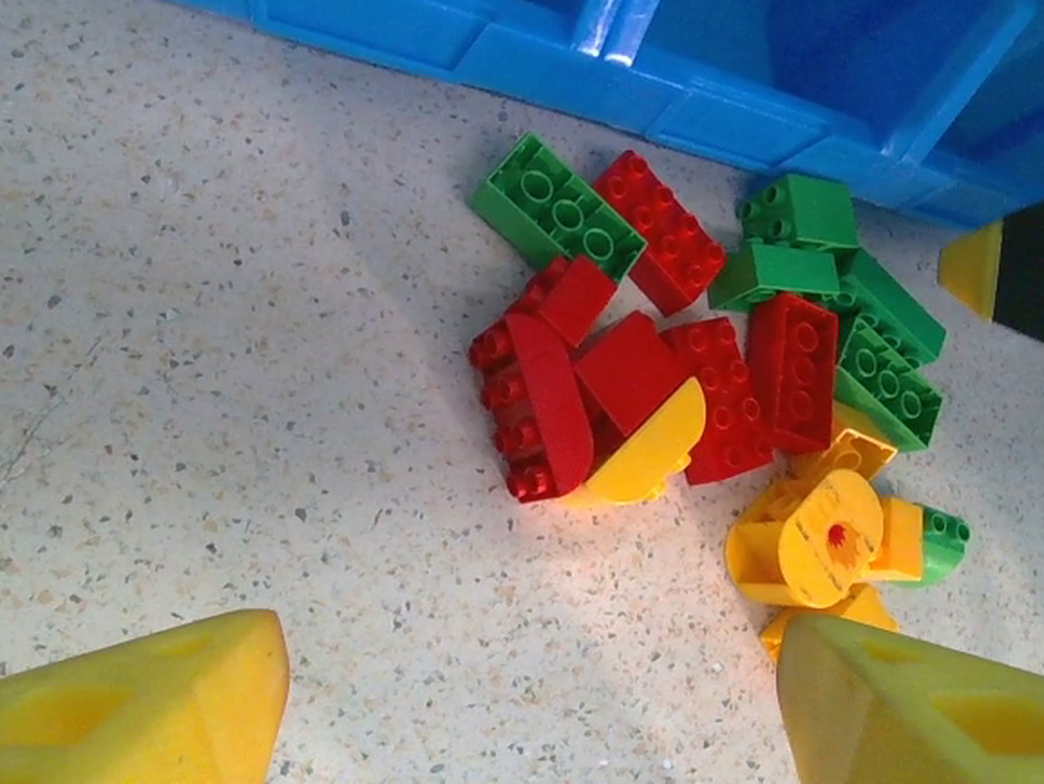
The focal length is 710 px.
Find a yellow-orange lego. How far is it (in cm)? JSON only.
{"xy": [800, 560], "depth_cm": 26.6}
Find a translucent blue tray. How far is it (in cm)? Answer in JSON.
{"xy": [932, 84], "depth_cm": 28.8}
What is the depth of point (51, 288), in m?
0.21
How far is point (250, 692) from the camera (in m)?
0.08
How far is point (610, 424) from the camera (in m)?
0.25
